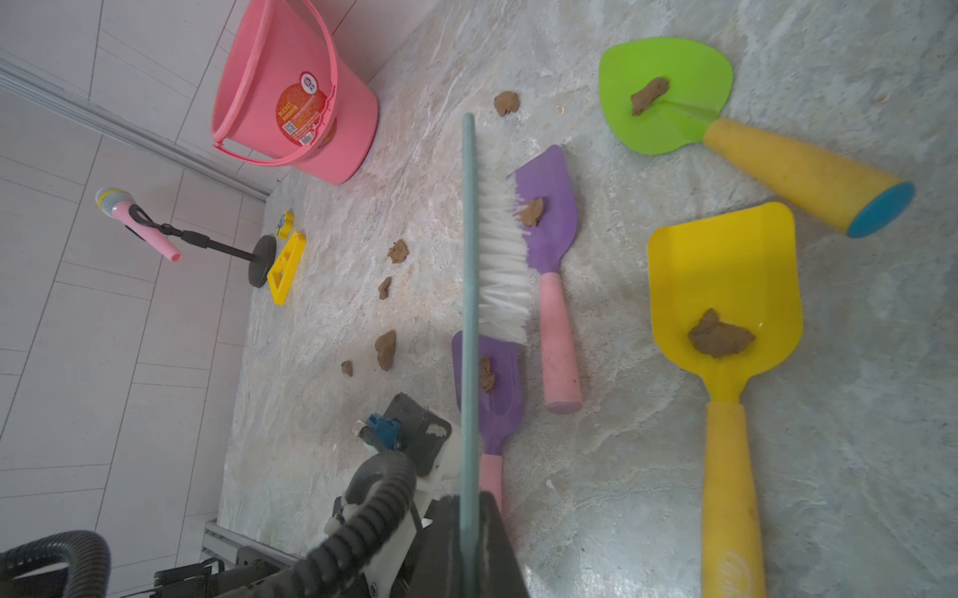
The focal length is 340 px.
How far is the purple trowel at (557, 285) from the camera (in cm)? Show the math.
Real size ≈ 20.2 cm
Edges: (540, 154), (574, 411)
Size in pixels = sqrt((574 - 540)^2 + (411 - 154)^2) = 259 px
Distance = focal length * real size / size in pixels = 340 * 20.2 / 259 = 26.5 cm
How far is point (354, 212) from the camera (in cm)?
52.7
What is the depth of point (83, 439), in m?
0.59
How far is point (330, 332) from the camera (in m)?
0.51
